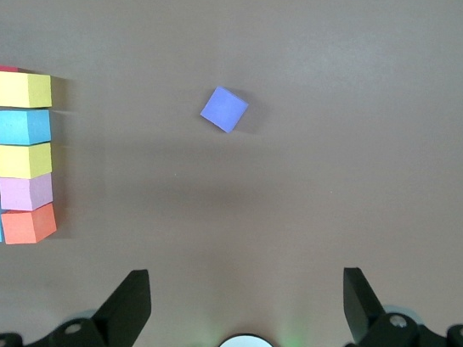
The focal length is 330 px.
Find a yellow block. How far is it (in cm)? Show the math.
Location: (24, 90)
Edges: (23, 73), (23, 107)
Apparent span = 107 - 73 = 34 px
True span ~ 5.9 cm
Distance from the camera = focal length * true span / apparent span = 330 * 5.9 / 34 = 57.3 cm
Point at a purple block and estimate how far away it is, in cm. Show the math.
Location: (27, 195)
Edges: (25, 179), (27, 211)
Apparent span = sqrt((27 - 25)**2 + (211 - 179)**2) = 32 px
True span ~ 6.0 cm
Distance from the camera = focal length * true span / apparent span = 330 * 6.0 / 32 = 61.9 cm
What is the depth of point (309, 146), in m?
0.638
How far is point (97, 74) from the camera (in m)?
0.623
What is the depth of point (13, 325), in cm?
73.1
